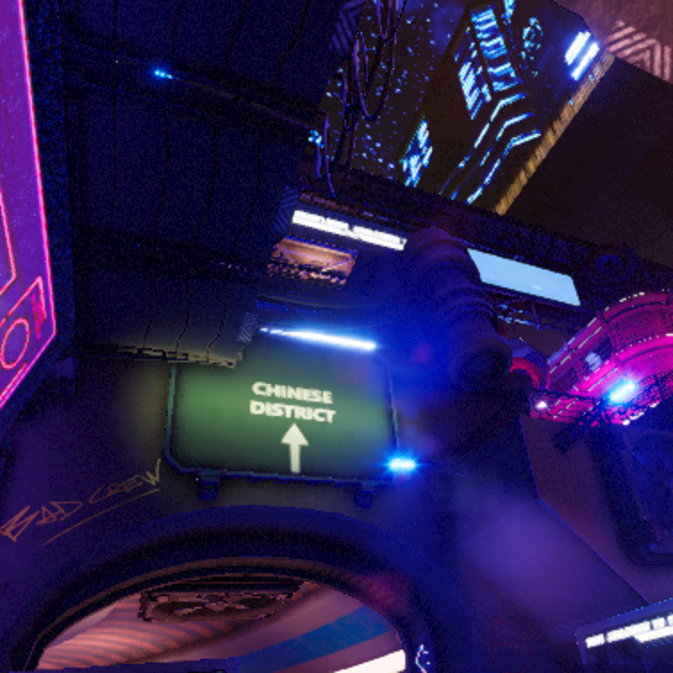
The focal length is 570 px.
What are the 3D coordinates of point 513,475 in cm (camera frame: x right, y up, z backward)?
(543, -428, -1648)

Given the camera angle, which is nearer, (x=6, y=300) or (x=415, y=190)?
(x=6, y=300)

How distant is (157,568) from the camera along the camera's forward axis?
18.2 meters

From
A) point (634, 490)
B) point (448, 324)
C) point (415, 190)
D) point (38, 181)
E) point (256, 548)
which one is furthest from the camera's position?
point (415, 190)

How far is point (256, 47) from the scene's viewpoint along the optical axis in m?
10.9

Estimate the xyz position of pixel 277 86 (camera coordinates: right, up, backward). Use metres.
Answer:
(-0.95, 4.38, -11.38)

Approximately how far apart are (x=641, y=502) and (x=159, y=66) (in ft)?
50.1

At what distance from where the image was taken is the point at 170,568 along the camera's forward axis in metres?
18.5

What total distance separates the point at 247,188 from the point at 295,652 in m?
25.4

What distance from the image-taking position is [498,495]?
16969 mm

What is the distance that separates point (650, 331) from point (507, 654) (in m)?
38.8

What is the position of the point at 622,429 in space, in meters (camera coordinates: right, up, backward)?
(8.87, -2.88, -16.47)

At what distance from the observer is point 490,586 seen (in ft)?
60.3

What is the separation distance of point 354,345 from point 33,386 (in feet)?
35.6

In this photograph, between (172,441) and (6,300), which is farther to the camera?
(172,441)

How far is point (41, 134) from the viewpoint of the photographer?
10.4m

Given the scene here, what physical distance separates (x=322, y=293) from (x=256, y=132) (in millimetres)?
16227

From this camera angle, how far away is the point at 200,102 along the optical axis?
11.6 metres

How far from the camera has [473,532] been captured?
1791 cm

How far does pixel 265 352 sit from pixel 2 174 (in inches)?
458

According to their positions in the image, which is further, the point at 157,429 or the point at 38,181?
the point at 157,429

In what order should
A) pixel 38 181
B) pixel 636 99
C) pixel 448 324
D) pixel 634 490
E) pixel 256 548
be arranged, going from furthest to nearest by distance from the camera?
pixel 636 99 > pixel 448 324 > pixel 256 548 > pixel 634 490 > pixel 38 181

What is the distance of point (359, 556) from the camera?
2036 cm
